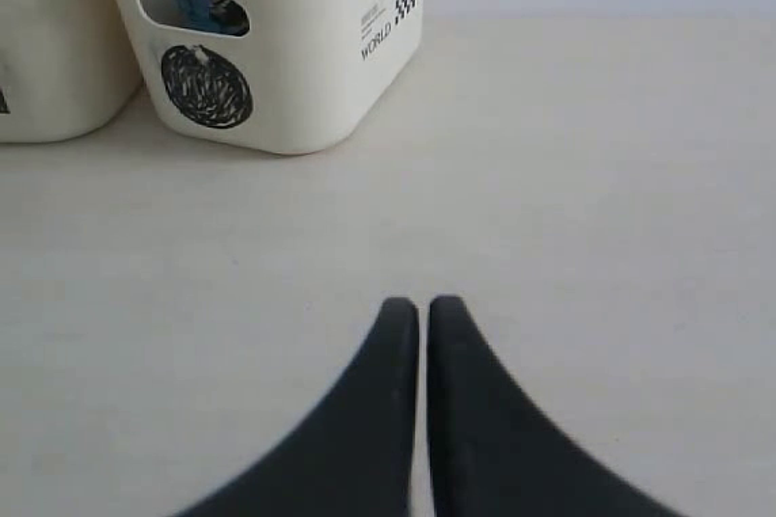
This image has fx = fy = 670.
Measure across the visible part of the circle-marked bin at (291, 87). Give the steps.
Actual size ~ 23.0 cm
Opposite edges: (122, 10), (421, 10)
Size in pixels = 421 - 122 = 299 px
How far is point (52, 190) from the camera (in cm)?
44.0
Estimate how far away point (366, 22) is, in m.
0.455
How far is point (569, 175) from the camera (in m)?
0.450
